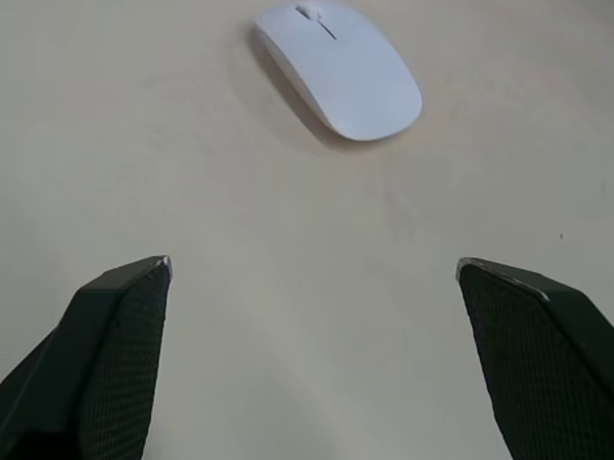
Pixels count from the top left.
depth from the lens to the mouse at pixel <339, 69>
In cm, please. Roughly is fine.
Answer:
The mouse at pixel <339, 69> sits about 26 cm away.
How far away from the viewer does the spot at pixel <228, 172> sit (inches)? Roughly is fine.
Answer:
Maybe 9 in.
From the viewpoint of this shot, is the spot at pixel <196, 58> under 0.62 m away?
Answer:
yes
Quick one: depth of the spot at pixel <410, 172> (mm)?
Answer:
Roughly 238 mm from the viewpoint.
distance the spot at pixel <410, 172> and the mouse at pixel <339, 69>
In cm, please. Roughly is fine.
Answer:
approx 7 cm
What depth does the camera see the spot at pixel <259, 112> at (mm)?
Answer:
Close to 255 mm.
